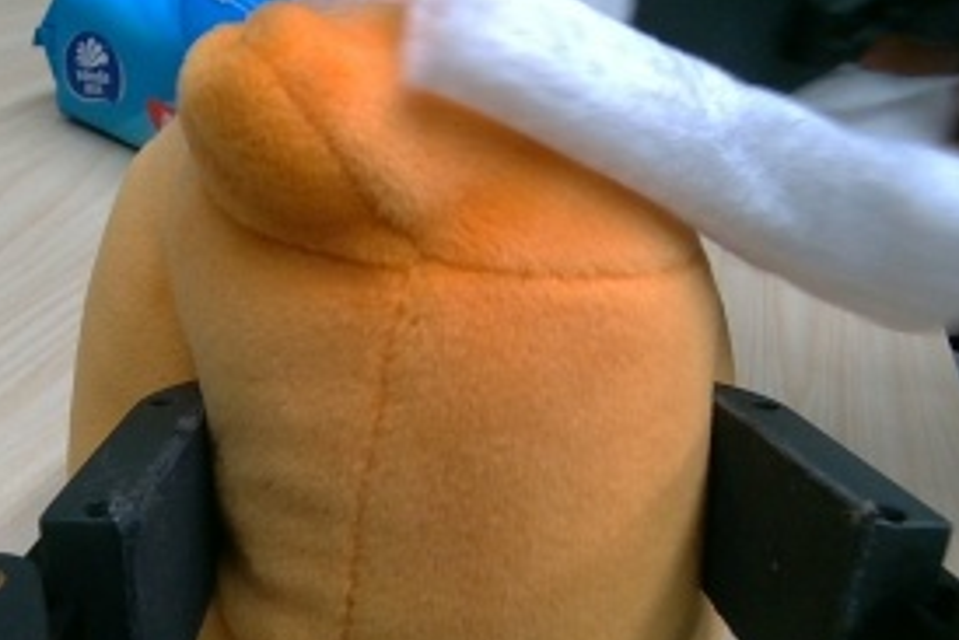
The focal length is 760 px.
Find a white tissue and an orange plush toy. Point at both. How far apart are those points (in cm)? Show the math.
White tissue: at (908, 229), depth ~ 9.0 cm
Orange plush toy: at (432, 309), depth ~ 7.0 cm
Offset across the image ~ 5.9 cm
Depth offset = 9.0 - 7.0 = 2.0 cm
Straight-line distance = sqrt(offset across the image**2 + depth offset**2) = sqrt(5.9**2 + 2.0**2) = 6.2 cm
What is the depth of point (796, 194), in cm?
8.9
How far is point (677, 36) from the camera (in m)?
0.087
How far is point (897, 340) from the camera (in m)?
0.316
